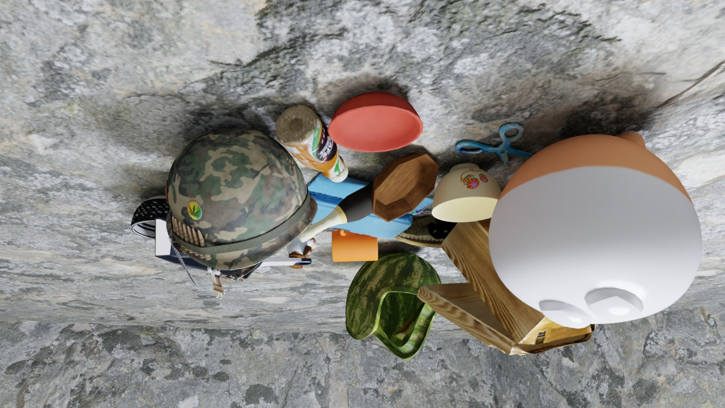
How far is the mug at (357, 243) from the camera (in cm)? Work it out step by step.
Edge pixels: (331, 246), (378, 246)
Real size ≈ 9.9 cm
Apparent size = 378 - 331 = 47 px
Focal length ≈ 520 px
Distance = focal length · real size / apparent size = 520 · 9.9 / 47 = 109.5 cm
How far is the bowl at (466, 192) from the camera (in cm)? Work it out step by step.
Edge pixels: (434, 192), (500, 192)
Real size ≈ 10.8 cm
Apparent size = 500 - 434 = 66 px
Distance = focal length · real size / apparent size = 520 · 10.8 / 66 = 85.1 cm
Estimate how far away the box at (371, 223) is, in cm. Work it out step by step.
Edge pixels: (307, 185), (422, 210)
Real size ≈ 21.7 cm
Apparent size = √((422 - 307)² + (210 - 185)²) = 118 px
Distance = focal length · real size / apparent size = 520 · 21.7 / 118 = 95.6 cm
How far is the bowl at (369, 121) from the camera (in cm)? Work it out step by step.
Edge pixels: (327, 126), (422, 126)
Real size ≈ 12.3 cm
Apparent size = 422 - 327 = 95 px
Distance = focal length · real size / apparent size = 520 · 12.3 / 95 = 67.3 cm
